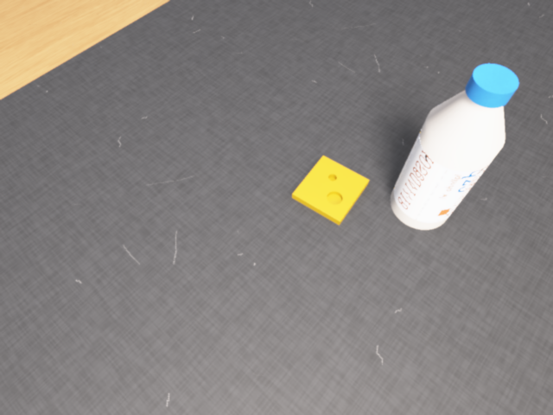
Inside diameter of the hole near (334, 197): 1.6 cm
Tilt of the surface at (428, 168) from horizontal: 90 degrees
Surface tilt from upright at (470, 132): 28 degrees
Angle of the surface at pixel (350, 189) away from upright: 90 degrees
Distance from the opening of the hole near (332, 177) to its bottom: 0.6 cm
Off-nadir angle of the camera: 31 degrees
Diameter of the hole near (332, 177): 0.9 cm
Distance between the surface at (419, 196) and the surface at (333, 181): 9.2 cm
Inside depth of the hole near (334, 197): 0.5 cm
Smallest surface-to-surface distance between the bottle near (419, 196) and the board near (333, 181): 2.6 cm
